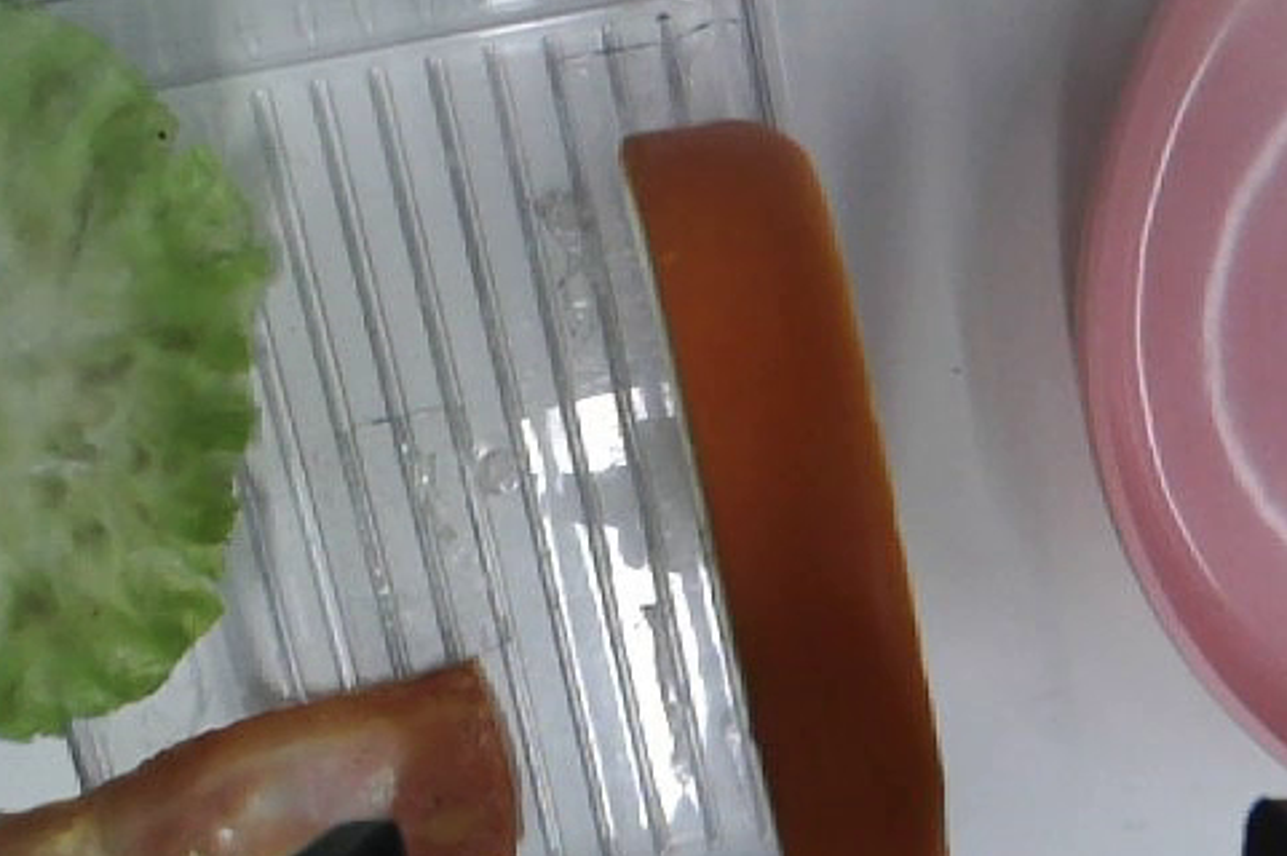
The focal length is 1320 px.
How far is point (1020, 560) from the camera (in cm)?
26.7
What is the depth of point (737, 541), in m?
0.12
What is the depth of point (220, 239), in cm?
24.0
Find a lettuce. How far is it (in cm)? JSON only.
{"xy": [116, 260], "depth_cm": 22.5}
